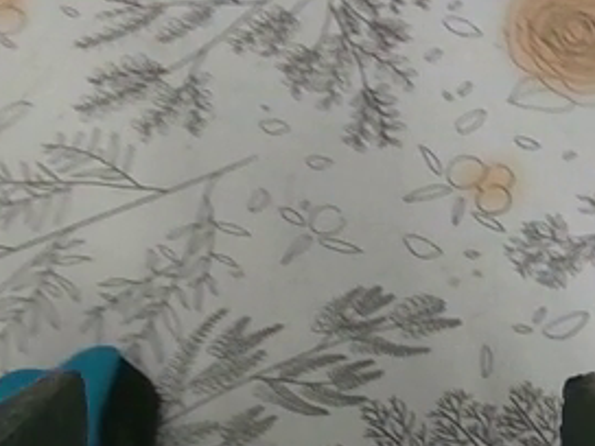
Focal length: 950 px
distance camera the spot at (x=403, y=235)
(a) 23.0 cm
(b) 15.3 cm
(a)

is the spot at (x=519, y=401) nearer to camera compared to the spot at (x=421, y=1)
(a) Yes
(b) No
(a)

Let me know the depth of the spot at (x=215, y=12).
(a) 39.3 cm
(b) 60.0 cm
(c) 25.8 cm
(c)

